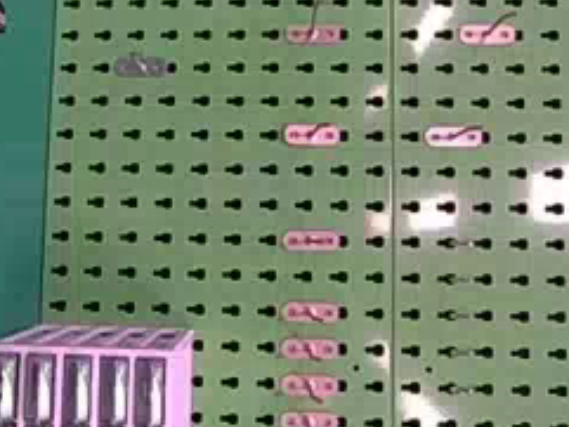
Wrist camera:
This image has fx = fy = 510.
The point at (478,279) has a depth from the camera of seventy-five centimetres.
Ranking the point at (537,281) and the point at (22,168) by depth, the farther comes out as the point at (537,281).
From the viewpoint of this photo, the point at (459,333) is seventy-two centimetres away.
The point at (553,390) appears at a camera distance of seventy-five centimetres.
